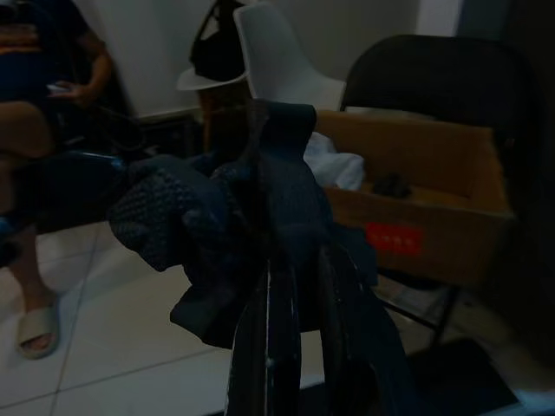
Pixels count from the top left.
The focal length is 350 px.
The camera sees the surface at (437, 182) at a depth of 0.799 meters.
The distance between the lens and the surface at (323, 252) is 0.094 meters.
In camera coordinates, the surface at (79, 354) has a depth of 0.977 meters.
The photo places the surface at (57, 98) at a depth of 1.226 meters.
